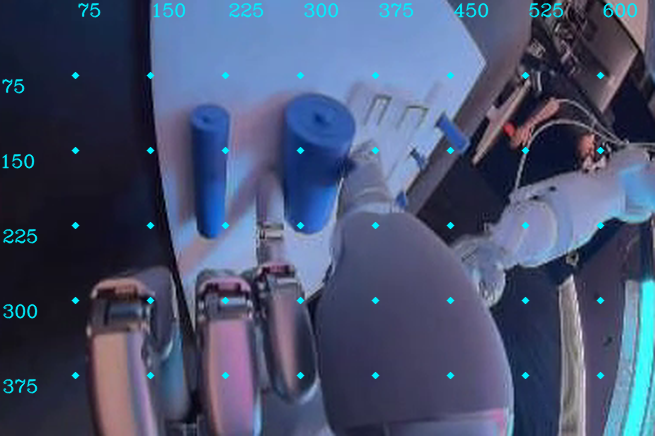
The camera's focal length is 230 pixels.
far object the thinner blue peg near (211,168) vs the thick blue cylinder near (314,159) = thick blue cylinder
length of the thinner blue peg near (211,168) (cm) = 5
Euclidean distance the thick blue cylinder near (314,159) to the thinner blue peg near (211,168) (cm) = 5
